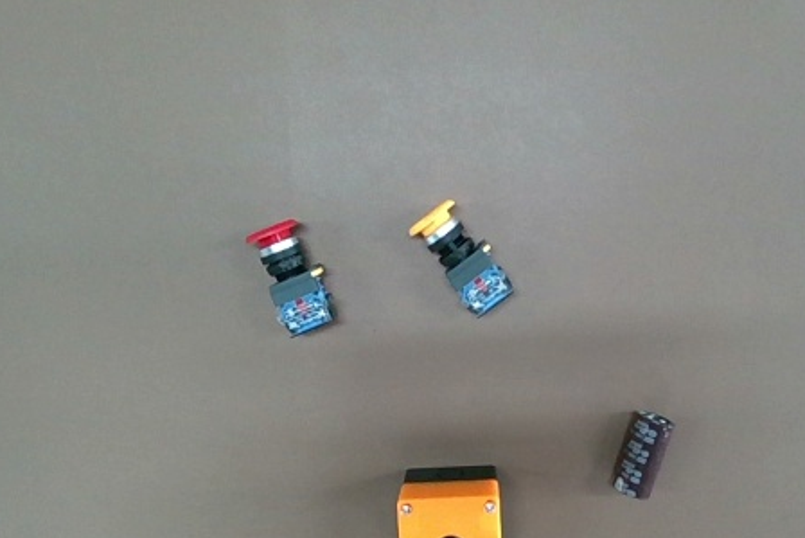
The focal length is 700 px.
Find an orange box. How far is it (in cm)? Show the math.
Location: (450, 504)
Edges: (400, 535), (500, 531)
Span in pixels = √((500 − 400)² + (535 − 531)²) = 100 px
Real span ≈ 7.1 cm
Distance from the camera = focal length × real span ÷ span in pixels = 700 × 7.1 ÷ 100 = 49.7 cm
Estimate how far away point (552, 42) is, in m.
0.488
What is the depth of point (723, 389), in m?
0.539
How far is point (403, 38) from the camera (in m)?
0.485
